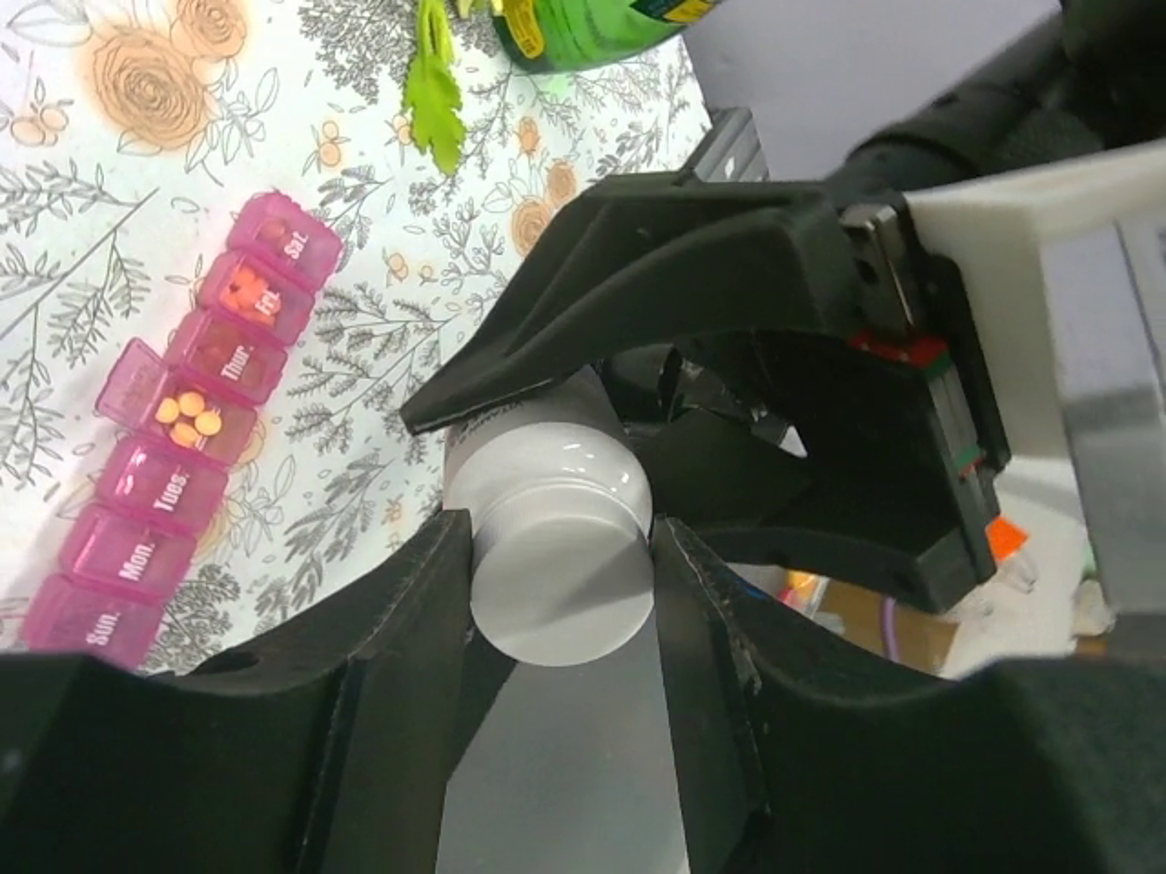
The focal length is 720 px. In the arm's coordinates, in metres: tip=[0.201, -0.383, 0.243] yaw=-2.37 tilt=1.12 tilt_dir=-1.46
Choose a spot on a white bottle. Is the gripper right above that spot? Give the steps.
White bottle: at (543, 472)
Going straight down, the gripper lands at: (562, 529)
Error right in the image ≈ 0.002 m
Error up in the image ≈ 0.011 m
Image right, in the arm's axes = (cos(yaw), sin(yaw)) = (cos(-2.37), sin(-2.37)) = (-0.717, -0.697)
Image up, in the arm's axes = (-sin(yaw), cos(yaw)) = (0.697, -0.717)
Move = error right * image right + error up * image up = 0.002 * (-0.717, -0.697) + 0.011 * (0.697, -0.717) = (0.006, -0.009) m
Target = tip + move = (0.201, -0.383) + (0.006, -0.009) = (0.207, -0.392) m
Length of the move = sqrt(0.006^2 + (-0.009)^2) = 0.011 m
Lined up (within 0.02 m)? 0.011 < 0.02, so yes
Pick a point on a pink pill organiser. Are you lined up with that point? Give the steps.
Pink pill organiser: at (188, 401)
Going straight down, the gripper lands at: (562, 529)
Error right in the image ≈ 0.015 m, after correcting for the viewing angle (in raw pixels, the point is left of the landing spot)
Error up in the image ≈ 0.021 m
Image right, in the arm's axes = (cos(yaw), sin(yaw)) = (cos(-2.37), sin(-2.37)) = (-0.717, -0.697)
Image up, in the arm's axes = (-sin(yaw), cos(yaw)) = (0.697, -0.717)
Move = error right * image right + error up * image up = 0.015 * (-0.717, -0.697) + 0.021 * (0.697, -0.717) = (0.004, -0.026) m
Target = tip + move = (0.201, -0.383) + (0.004, -0.026) = (0.205, -0.409) m
Length of the move = sqrt(0.004^2 + (-0.026)^2) = 0.026 m
Lined up (within 0.02 m)? 0.026 >= 0.02, so no
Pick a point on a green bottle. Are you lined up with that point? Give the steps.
Green bottle: at (549, 35)
Going straight down, the gripper lands at: (562, 529)
Error right in the image ≈ 0.191 m
Error up in the image ≈ 0.216 m
Image right, in the arm's axes = (cos(yaw), sin(yaw)) = (cos(-2.37), sin(-2.37)) = (-0.717, -0.697)
Image up, in the arm's axes = (-sin(yaw), cos(yaw)) = (0.697, -0.717)
Move = error right * image right + error up * image up = 0.191 * (-0.717, -0.697) + 0.216 * (0.697, -0.717) = (0.014, -0.288) m
Target = tip + move = (0.201, -0.383) + (0.014, -0.288) = (0.215, -0.671) m
Length of the move = sqrt(0.014^2 + (-0.288)^2) = 0.288 m
Lined up (within 0.02 m)? 0.288 >= 0.02, so no
